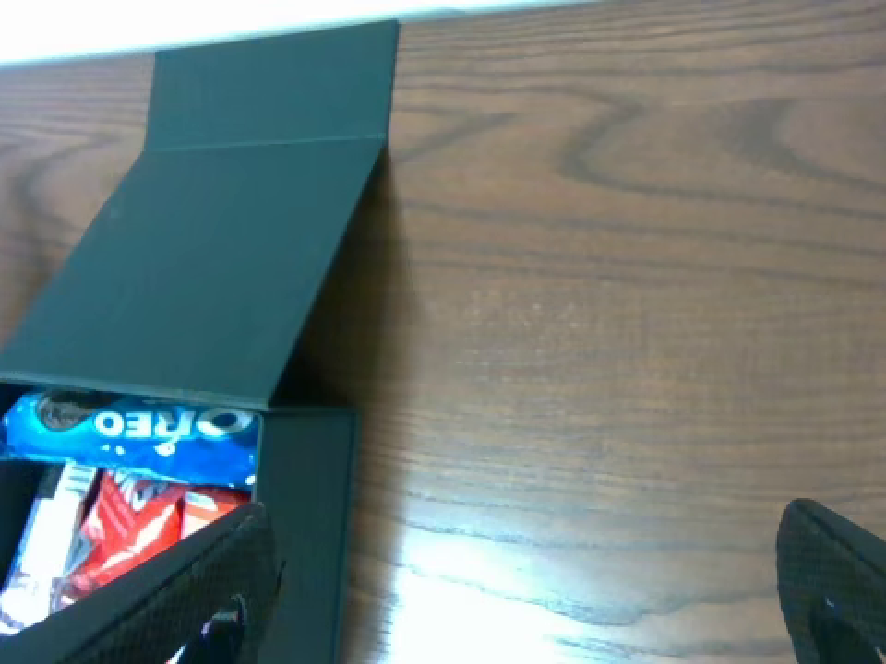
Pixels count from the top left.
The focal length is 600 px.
[INFO] the open box at pixel (312, 535) horizontal offset from tool tip (cm; count right as positive): -11.1
[INFO] fingers to the open box at pixel (312, 535) forward along the approach axis (cm): 17.2
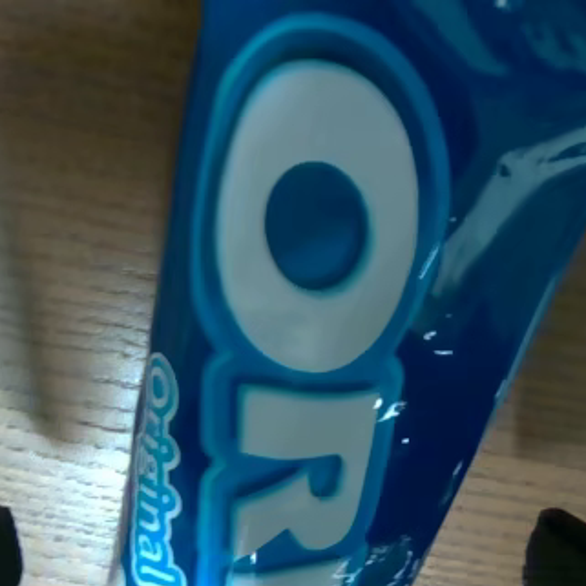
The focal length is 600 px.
[INFO] the glossy blue packet at pixel (318, 274) horizontal offset from tool tip (cm; count right as positive): 0.6
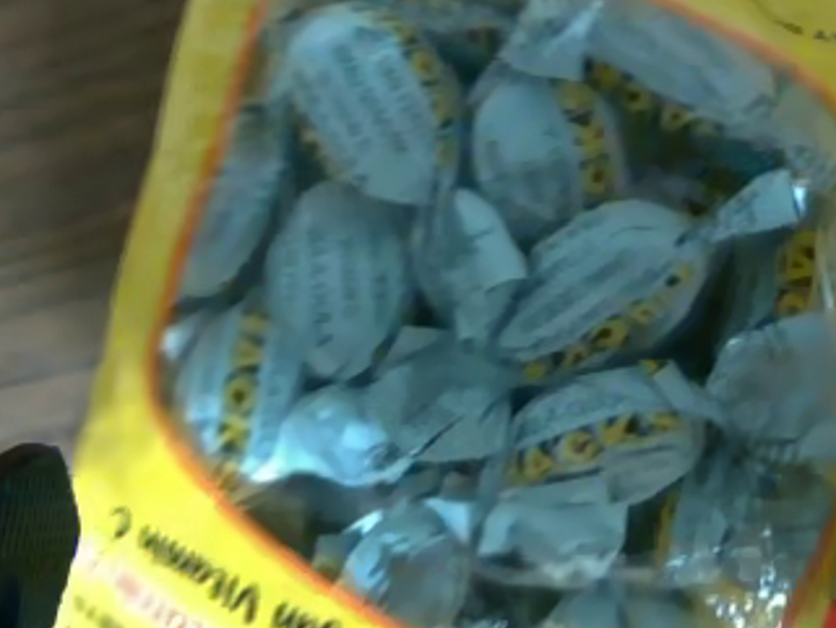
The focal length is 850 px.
[INFO] the yellow bag at pixel (524, 246) horizontal offset from tool tip (cm; use signs: + is right): 0.9
